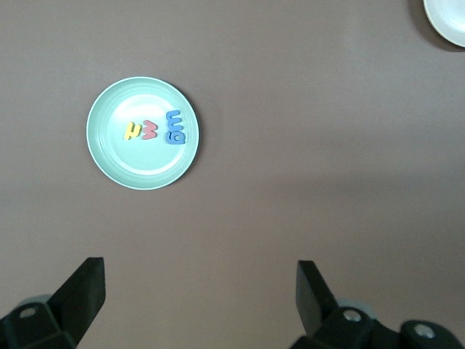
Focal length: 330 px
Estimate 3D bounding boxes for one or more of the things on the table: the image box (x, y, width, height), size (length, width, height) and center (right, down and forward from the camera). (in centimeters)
- mint green plate: [87, 77, 112, 113]; [19.4, 19.4, 2.1]; [-16.0, -7.3, 58.1] cm

